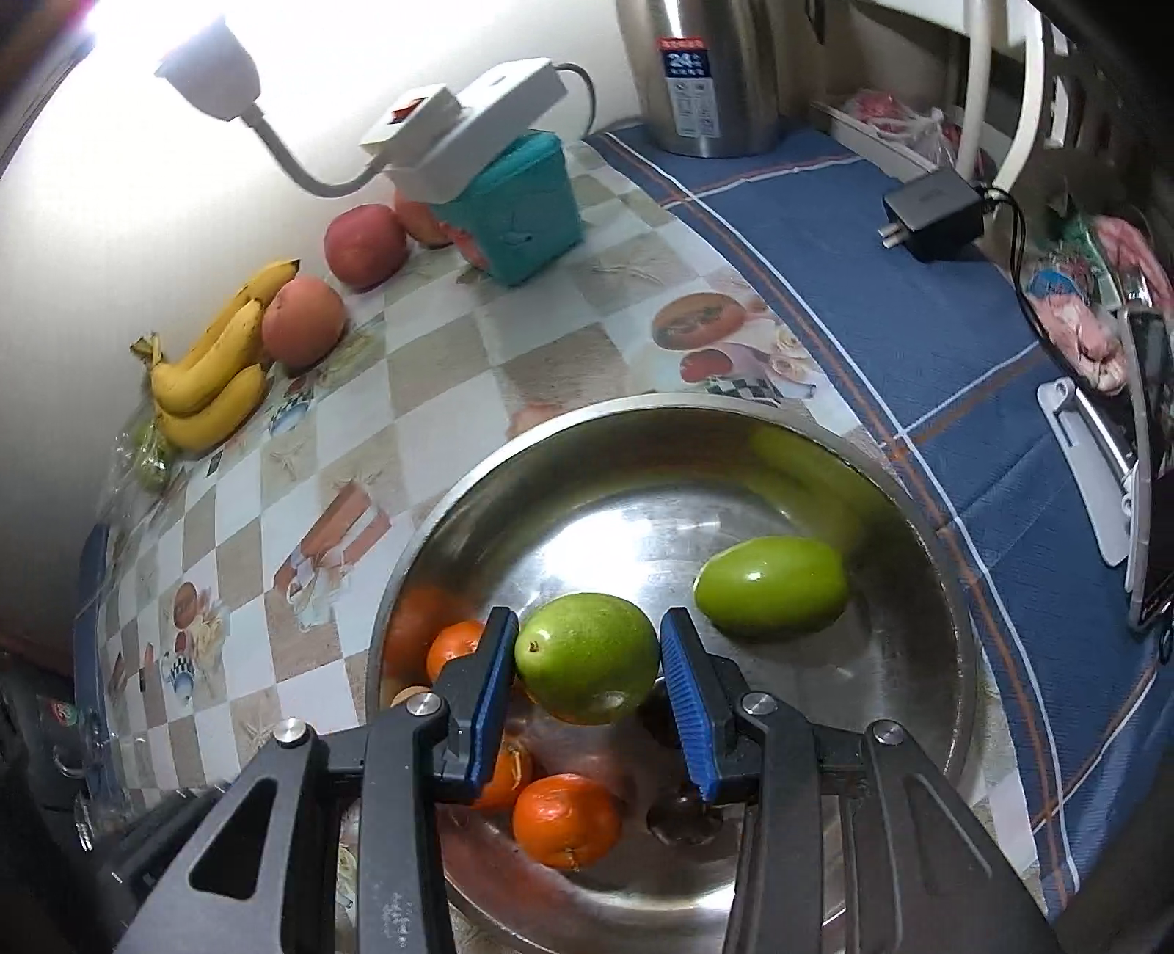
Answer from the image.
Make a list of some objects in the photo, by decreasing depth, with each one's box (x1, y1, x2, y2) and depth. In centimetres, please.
- yellow banana: [156, 364, 266, 454]; 29.2 cm
- red apple: [324, 204, 409, 291]; 28.7 cm
- red apple: [394, 192, 451, 249]; 28.6 cm
- yellow banana: [175, 259, 299, 369]; 28.3 cm
- red apple: [261, 275, 346, 371]; 26.9 cm
- teal plastic container: [431, 131, 583, 286]; 22.5 cm
- large metal bowl: [367, 395, 975, 954]; 19.5 cm

